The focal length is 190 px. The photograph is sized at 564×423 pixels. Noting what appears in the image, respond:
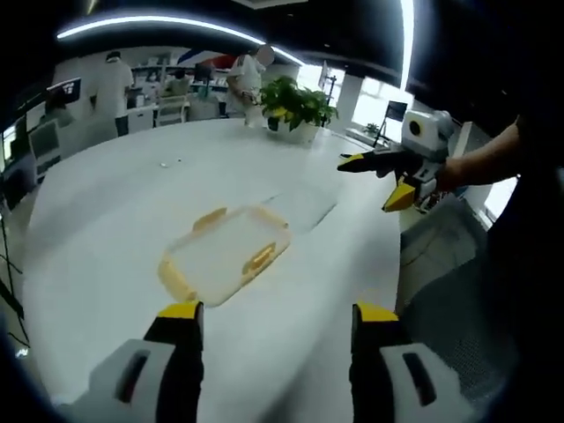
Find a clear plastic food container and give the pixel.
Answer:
(226, 252)

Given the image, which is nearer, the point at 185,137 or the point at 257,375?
the point at 257,375

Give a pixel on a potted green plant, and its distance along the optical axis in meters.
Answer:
(295, 106), 0.710 meters

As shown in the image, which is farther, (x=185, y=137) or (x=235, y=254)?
(x=185, y=137)

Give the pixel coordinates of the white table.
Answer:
(106, 203)

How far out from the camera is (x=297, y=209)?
0.377 meters

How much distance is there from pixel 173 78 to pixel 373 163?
5.188 metres

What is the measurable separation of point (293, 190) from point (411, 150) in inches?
10.91

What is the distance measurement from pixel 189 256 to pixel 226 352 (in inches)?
5.29

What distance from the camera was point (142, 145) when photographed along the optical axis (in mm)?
526

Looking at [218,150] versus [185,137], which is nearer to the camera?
[218,150]

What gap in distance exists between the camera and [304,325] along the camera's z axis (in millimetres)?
186

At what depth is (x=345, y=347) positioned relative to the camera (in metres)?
0.167

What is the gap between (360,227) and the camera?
37.7cm

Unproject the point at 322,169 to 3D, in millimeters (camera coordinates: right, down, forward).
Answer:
(145, -166, 613)

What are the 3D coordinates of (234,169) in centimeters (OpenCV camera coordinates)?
(-11.8, -12.7, 46.8)

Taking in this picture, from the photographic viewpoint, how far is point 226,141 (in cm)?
67.4

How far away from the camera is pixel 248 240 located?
278 millimetres

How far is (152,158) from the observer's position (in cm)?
45.0

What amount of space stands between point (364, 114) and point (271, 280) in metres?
5.885
